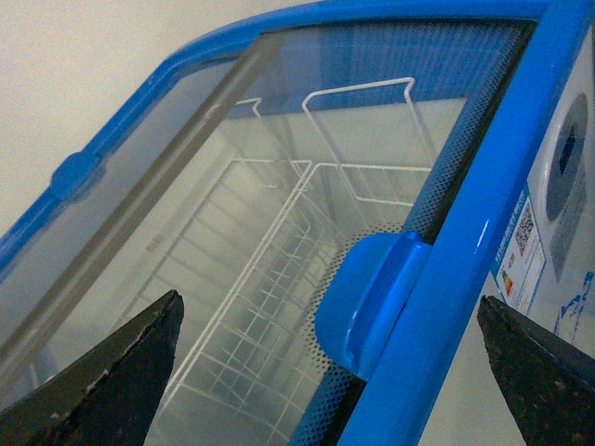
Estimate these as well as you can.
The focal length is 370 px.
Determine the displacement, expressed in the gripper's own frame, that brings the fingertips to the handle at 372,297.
2.6cm right, then 4.4cm down, then 5.5cm forward

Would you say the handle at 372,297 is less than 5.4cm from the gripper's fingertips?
no

